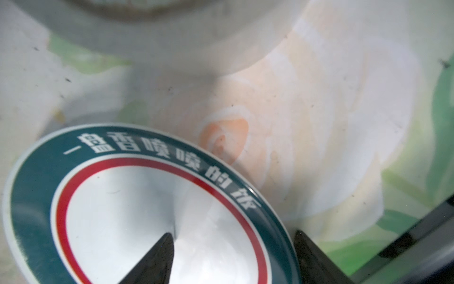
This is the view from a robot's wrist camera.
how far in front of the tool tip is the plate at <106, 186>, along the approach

Approximately 0.6 cm.

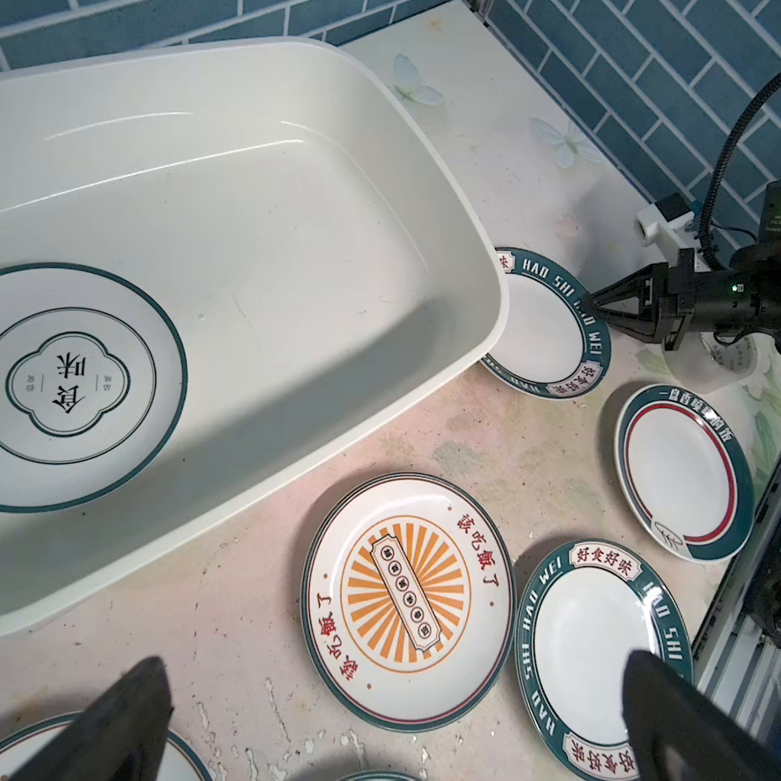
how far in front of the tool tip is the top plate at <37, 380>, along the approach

Approximately 25.3 cm.

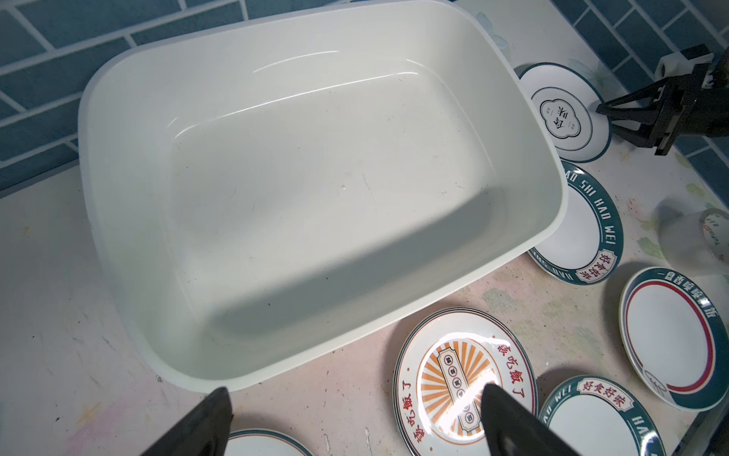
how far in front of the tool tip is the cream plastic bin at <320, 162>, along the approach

Approximately 29.4 cm.

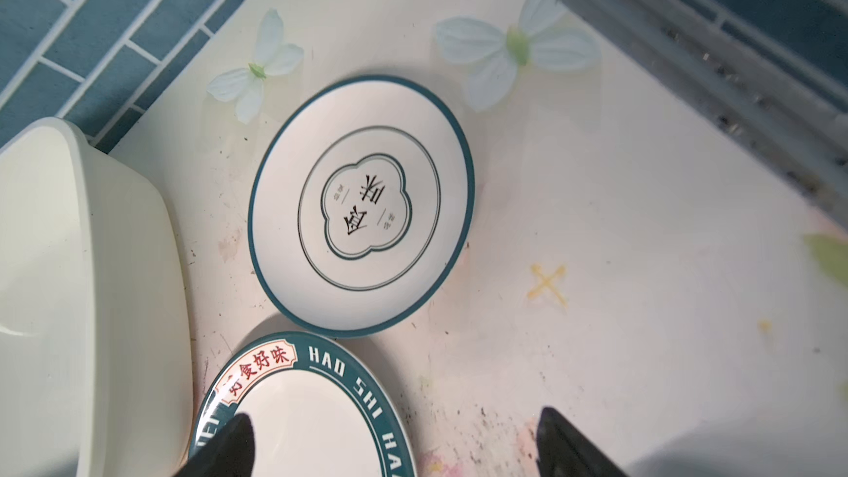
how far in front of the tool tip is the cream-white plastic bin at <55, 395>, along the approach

Approximately 17.9 cm.

